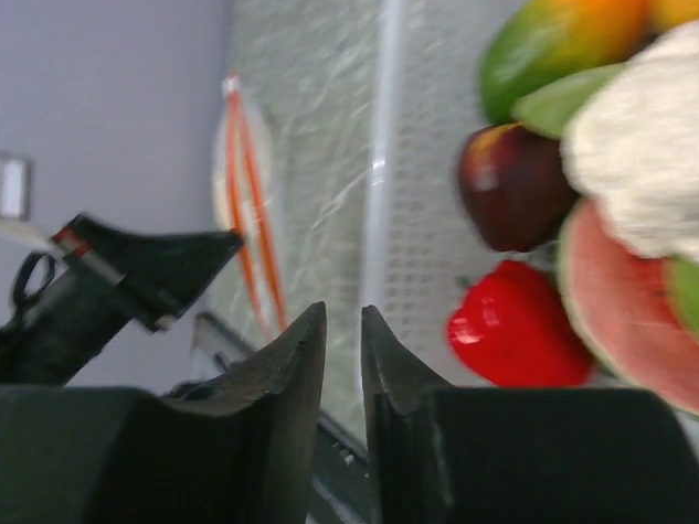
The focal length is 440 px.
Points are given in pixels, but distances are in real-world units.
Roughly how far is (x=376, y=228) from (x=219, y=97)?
637mm

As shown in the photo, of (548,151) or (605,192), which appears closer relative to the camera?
(605,192)

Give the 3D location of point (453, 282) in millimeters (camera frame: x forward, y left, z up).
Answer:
(331, -79, -16)

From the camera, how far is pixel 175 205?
80.4 centimetres

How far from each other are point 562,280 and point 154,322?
278 mm

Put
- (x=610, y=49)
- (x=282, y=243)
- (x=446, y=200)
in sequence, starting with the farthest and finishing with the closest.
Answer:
(x=282, y=243) → (x=446, y=200) → (x=610, y=49)

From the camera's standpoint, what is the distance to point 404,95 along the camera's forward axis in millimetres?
295

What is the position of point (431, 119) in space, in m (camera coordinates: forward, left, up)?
(0.306, -0.058, 0.101)

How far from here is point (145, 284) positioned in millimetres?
314

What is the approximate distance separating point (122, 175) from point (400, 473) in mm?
818

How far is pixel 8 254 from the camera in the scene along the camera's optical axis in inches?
26.34

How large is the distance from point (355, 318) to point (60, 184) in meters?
0.55

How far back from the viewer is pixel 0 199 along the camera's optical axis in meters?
0.28

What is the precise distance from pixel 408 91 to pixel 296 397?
0.26 m

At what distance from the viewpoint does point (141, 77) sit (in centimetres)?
73.0

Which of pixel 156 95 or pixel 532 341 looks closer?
pixel 532 341

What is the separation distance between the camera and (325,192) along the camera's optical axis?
0.54m

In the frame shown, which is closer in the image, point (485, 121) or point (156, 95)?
point (485, 121)

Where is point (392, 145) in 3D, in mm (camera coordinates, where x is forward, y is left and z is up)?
(297, -30, 80)

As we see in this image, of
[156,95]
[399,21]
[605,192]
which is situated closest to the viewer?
[605,192]

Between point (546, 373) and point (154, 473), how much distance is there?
0.26 m

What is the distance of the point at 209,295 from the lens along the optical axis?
843 millimetres

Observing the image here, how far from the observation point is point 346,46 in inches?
19.70
